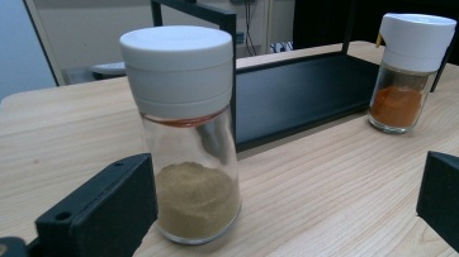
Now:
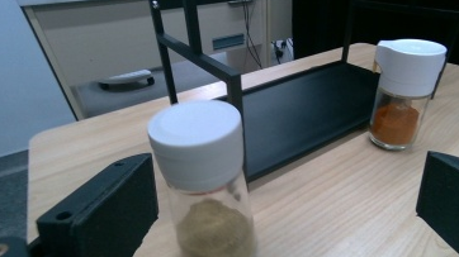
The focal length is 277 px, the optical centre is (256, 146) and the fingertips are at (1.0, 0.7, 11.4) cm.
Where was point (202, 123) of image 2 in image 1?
[186, 38]
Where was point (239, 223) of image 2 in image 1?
[222, 183]
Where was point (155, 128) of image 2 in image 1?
[130, 39]
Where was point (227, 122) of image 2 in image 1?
[216, 38]
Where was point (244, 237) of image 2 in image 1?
[226, 196]
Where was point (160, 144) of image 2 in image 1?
[132, 50]
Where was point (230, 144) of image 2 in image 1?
[216, 61]
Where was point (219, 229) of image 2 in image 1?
[199, 186]
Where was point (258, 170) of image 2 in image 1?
[248, 138]
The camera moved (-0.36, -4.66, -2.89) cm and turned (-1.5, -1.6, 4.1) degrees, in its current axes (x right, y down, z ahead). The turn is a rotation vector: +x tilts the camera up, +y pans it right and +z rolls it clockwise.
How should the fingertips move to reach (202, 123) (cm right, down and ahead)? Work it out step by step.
Same point in image 1: (186, 38)
Lens distortion: small
With the camera's turn undone = (186, 38) rotated by (1.5, 1.6, -4.1) degrees = (186, 35)
Disparity in y = 35 - 123 = -88 px
Pixels from centre = 35 - 146 = -111 px
Depth = (focal length * move down - pixels from centre * move ahead) / disparity = (277 * (-4.66) - (-111) * (-2.89)) / (-88) = (-1290.82 - 320.79) / (-88) = -1611.61 / (-88) = 18.3 cm
Right of the camera = (x - centre x) * depth / focal length = (202 - 256) * 18.3 / 277 = -3.6 cm
Down from the camera = (y - centre y) * depth / focal length = (123 - 146) * 18.3 / 277 = -1.5 cm
Offset = (right, down, depth) - fingertips = (-3.6, -1.5, 18.3) - (1.0, 0.7, 11.4) = (-4.6, -2.2, 6.9) cm
Is that point where the fingertips would close? no
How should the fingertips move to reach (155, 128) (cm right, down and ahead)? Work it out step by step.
Same point in image 1: (130, 39)
Lens distortion: small
With the camera's turn undone = (130, 39) rotated by (1.5, 1.6, -4.1) degrees = (130, 41)
Disparity in y = 41 - 128 = -87 px
Pixels from centre = 41 - 146 = -105 px
Depth = (focal length * move down - pixels from centre * move ahead) / disparity = (277 * (-4.66) - (-105) * (-2.89)) / (-87) = (-1290.82 - 303.45) / (-87) = -1594.27 / (-87) = 18.3 cm
Right of the camera = (x - centre x) * depth / focal length = (155 - 256) * 18.3 / 277 = -6.7 cm
Down from the camera = (y - centre y) * depth / focal length = (128 - 146) * 18.3 / 277 = -1.2 cm
Offset = (right, down, depth) - fingertips = (-6.7, -1.2, 18.3) - (1.0, 0.7, 11.4) = (-7.7, -1.9, 6.9) cm
Is that point where the fingertips would close? no
